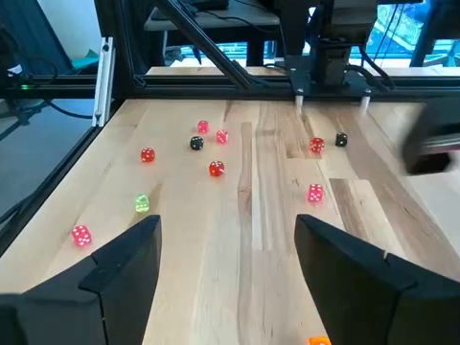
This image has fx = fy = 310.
In the frame, is the green die located at (x=143, y=205) to the right or to the left of the pink die located at (x=221, y=133)? Return JSON.

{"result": "left"}

As seen in the frame, on which horizontal side of the fingertips is the black die located at (x=195, y=144)? Return JSON.

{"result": "left"}

Is 420 mm forward too far, in the sense that the gripper's fingertips would go past the green die located at (x=143, y=205)? Return JSON.

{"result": true}

